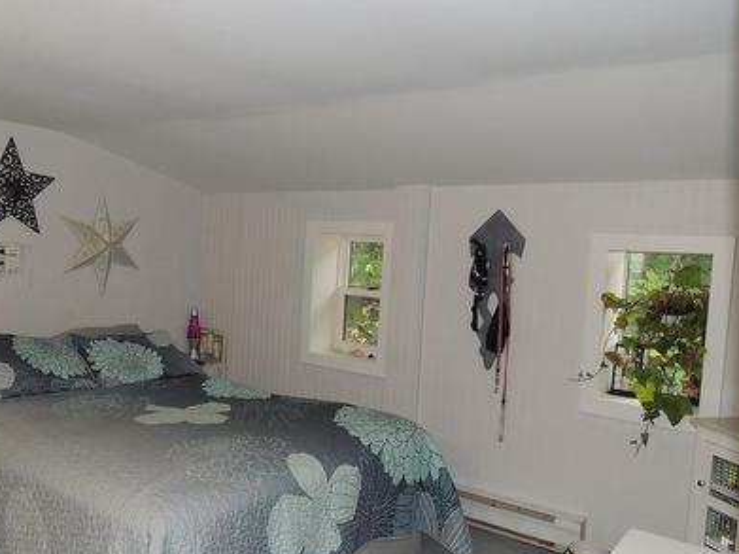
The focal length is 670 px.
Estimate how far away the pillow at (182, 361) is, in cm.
390.7
